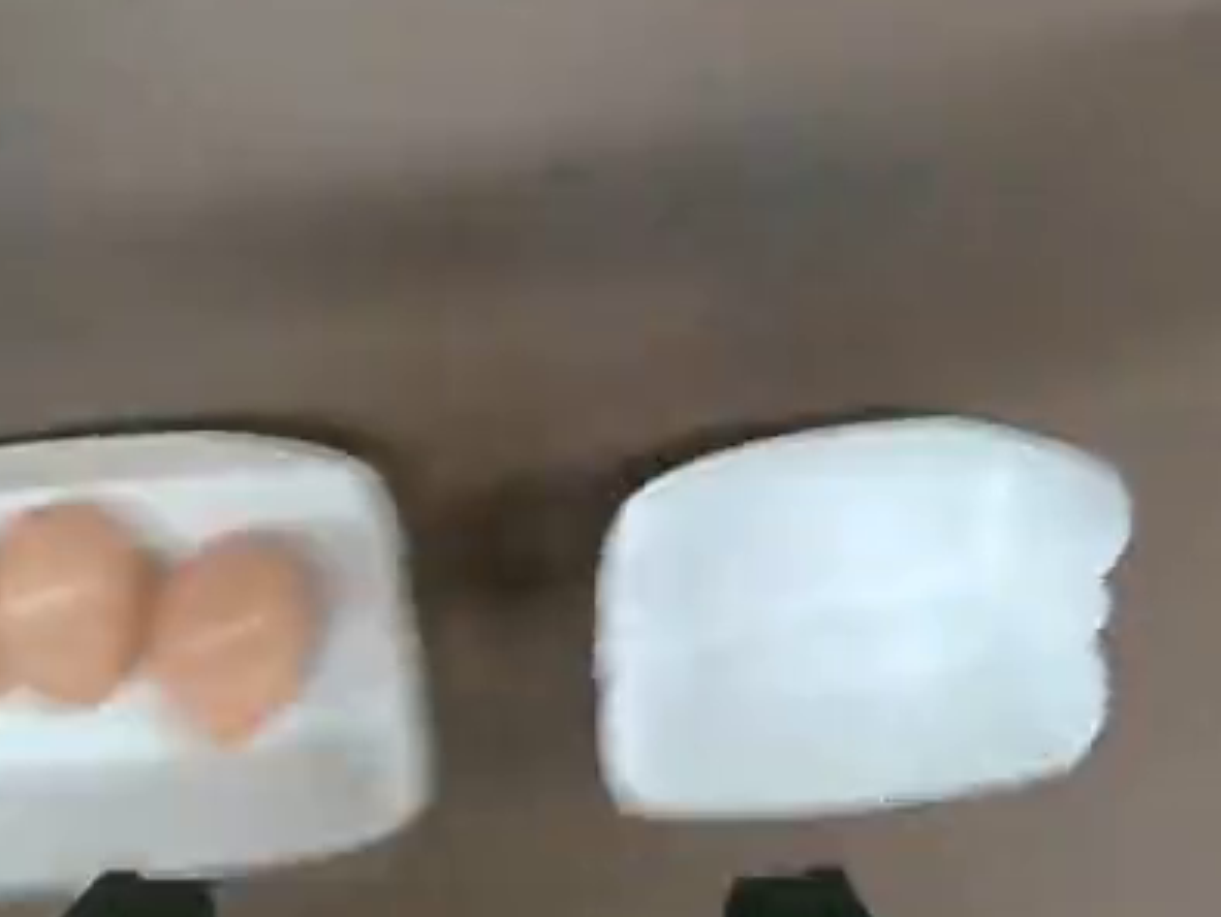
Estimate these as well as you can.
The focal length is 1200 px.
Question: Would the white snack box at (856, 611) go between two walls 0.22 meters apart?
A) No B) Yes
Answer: B

